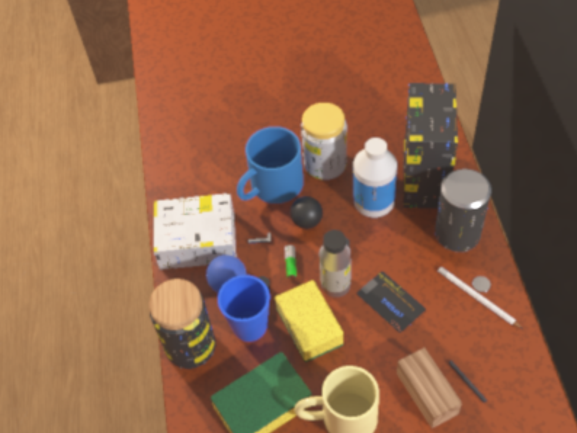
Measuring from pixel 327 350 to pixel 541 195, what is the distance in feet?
2.748

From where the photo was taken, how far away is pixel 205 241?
4.036 feet

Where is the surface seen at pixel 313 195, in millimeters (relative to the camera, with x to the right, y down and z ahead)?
(38, -33, 1326)

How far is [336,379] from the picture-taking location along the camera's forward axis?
1092 millimetres

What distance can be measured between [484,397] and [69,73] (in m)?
1.805

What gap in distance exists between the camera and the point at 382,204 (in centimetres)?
127.2

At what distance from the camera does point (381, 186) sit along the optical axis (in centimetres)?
123.3

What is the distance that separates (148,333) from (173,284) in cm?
97.8

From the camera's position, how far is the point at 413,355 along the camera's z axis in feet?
3.707

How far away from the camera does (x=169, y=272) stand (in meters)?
1.265

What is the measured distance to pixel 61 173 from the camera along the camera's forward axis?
2.322 m

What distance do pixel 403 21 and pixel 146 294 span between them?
38.08 inches

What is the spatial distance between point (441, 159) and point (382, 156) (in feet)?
0.263

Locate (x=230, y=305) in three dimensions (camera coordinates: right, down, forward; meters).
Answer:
(-0.081, 0.124, 1.184)

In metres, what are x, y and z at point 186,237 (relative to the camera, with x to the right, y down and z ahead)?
(-0.148, 0.031, 1.236)

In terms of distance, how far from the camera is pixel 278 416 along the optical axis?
1.099 meters

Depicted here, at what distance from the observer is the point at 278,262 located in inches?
49.77
